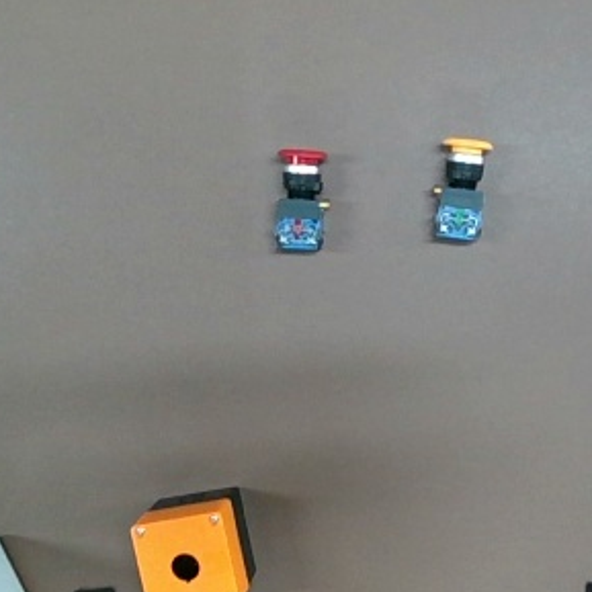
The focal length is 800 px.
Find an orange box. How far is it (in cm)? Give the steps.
Location: (191, 541)
Edge pixels: (139, 565), (249, 544)
Apparent span = √((249 - 139)² + (565 - 544)²) = 112 px
Actual span ≈ 8.5 cm
Depth = focal length × actual span / apparent span = 800 × 8.5 / 112 = 60.7 cm
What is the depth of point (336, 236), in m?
0.638
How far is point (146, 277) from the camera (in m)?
0.644
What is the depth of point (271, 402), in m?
0.652
